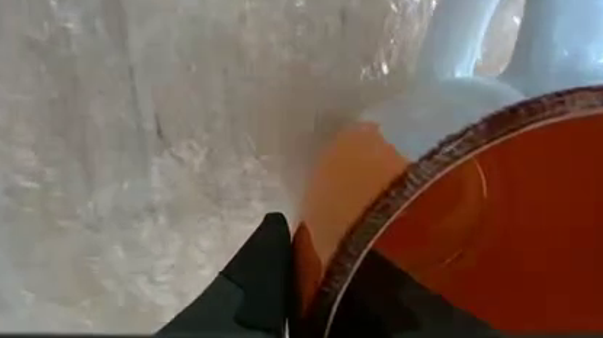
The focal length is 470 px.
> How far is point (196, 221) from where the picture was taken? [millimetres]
approx. 176 millimetres
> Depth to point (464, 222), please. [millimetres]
approx. 142 millimetres
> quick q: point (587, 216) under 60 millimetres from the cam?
nope
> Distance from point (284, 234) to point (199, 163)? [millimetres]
approx. 87 millimetres
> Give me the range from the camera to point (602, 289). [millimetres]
approx. 127 millimetres
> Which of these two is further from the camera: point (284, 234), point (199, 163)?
point (199, 163)
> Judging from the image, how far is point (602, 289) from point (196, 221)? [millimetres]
approx. 128 millimetres
